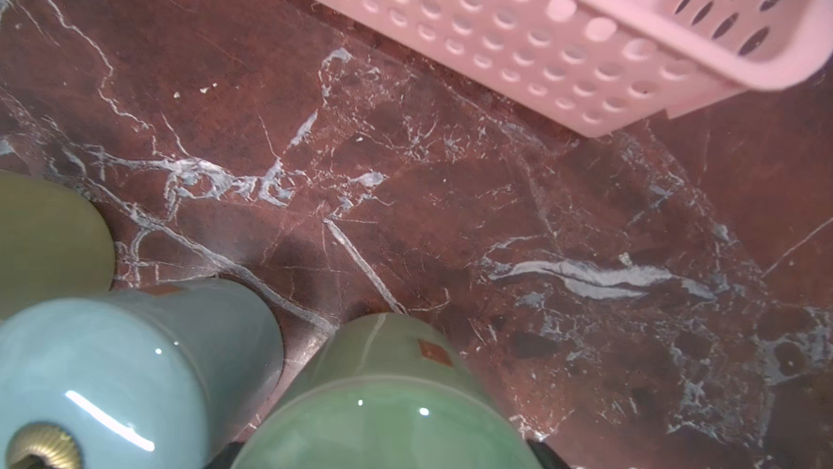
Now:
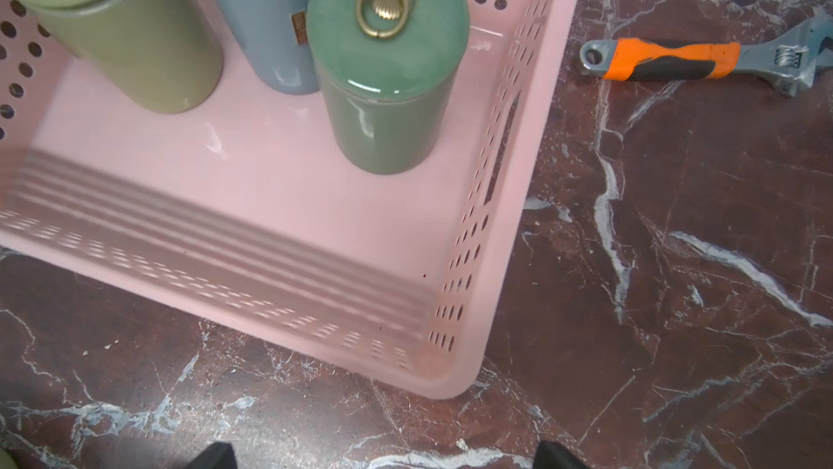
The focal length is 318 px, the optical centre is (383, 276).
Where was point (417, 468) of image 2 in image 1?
[568, 279]
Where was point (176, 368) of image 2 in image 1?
[289, 127]
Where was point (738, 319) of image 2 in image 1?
out of view
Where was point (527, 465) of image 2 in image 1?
[697, 292]
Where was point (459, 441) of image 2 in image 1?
[623, 255]
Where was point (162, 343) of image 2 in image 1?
[272, 93]
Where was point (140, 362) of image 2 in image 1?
[245, 114]
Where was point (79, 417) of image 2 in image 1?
[173, 174]
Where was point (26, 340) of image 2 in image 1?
[101, 70]
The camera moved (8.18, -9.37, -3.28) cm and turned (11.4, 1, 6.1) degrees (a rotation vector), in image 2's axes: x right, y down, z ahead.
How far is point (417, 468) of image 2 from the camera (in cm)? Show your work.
In image 1: (568, 279)
Lens distortion: small, but non-square pixels can throw off triangulation
Depth by eye ~ 21.4 cm
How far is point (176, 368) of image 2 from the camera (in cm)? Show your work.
In image 1: (289, 127)
Lens distortion: small, but non-square pixels can throw off triangulation
Depth by eye ~ 21.9 cm
